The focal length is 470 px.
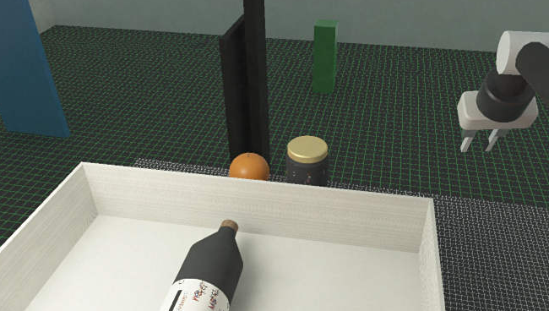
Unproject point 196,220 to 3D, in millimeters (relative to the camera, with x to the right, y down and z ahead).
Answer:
(-141, 118, 861)

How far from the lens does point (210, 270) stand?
0.668m

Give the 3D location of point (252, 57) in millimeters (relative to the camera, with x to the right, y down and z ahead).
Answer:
(-92, -401, 1954)

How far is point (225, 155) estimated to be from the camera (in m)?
2.719

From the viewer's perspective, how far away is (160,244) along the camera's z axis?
2.736 ft

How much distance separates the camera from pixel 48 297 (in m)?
0.745

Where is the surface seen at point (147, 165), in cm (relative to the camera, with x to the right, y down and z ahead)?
(-27.6, 2.1, 104.1)

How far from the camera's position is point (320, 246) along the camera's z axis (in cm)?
81.9

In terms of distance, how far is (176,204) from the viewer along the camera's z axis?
84.9cm

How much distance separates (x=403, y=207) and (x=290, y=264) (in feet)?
0.682

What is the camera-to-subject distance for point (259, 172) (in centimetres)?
91.3

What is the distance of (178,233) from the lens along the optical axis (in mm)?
856

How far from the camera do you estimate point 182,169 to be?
1.025 metres
